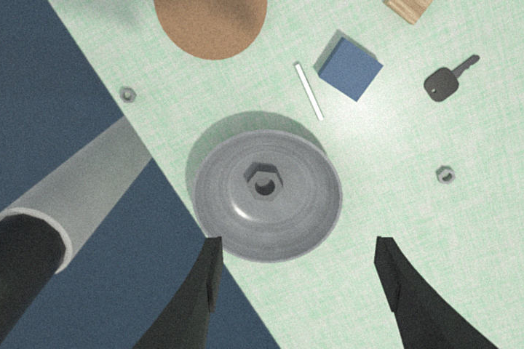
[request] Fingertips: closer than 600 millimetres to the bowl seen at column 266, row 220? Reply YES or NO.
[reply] YES.
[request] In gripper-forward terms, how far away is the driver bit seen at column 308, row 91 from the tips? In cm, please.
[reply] Roughly 23.1 centimetres.
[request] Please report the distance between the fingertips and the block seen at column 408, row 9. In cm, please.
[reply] Roughly 25.9 centimetres.
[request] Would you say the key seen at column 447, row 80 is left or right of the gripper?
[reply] Right.
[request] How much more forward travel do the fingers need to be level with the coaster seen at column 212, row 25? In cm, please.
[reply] Roughly 23.5 centimetres.
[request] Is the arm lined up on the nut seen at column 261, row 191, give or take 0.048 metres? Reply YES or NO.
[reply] NO.
